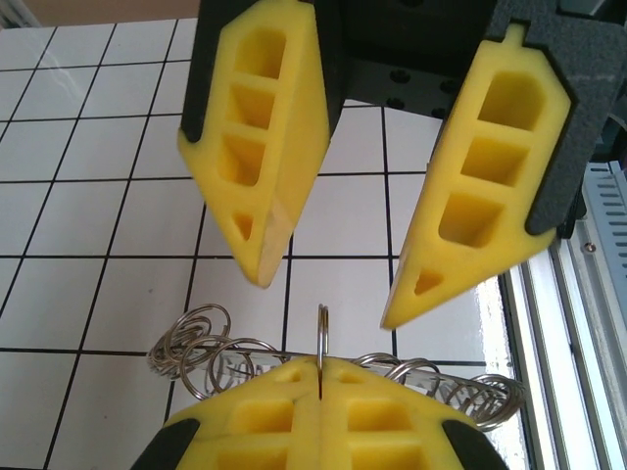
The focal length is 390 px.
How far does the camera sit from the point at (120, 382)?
14.0 inches
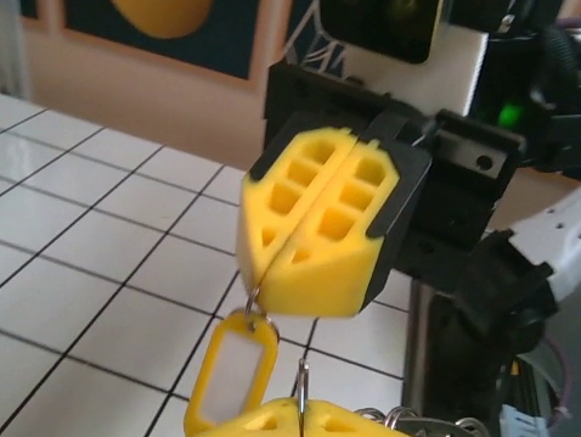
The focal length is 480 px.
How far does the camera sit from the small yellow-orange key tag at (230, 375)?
5.5 inches
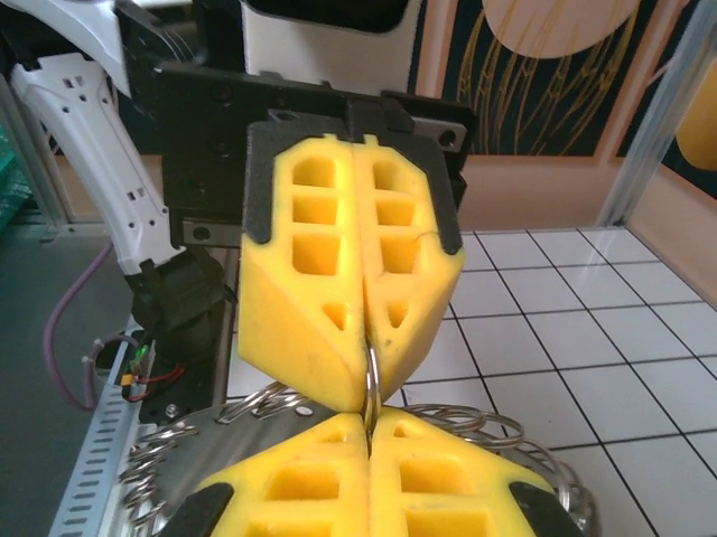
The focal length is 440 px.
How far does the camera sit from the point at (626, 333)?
23.8 inches
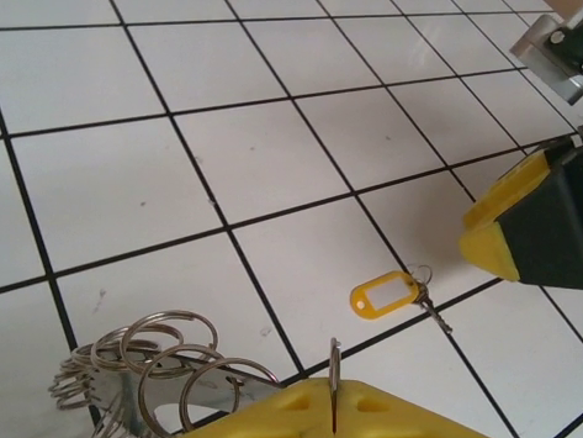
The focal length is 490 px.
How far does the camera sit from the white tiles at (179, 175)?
12.5 inches
